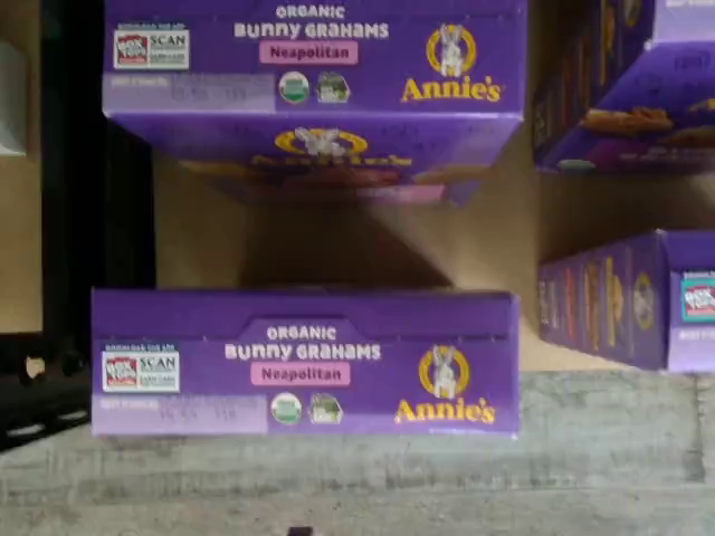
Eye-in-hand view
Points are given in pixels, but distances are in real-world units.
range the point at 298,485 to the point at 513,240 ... 9.1 inches
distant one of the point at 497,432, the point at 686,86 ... the point at 686,86
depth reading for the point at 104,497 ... 19.4 inches
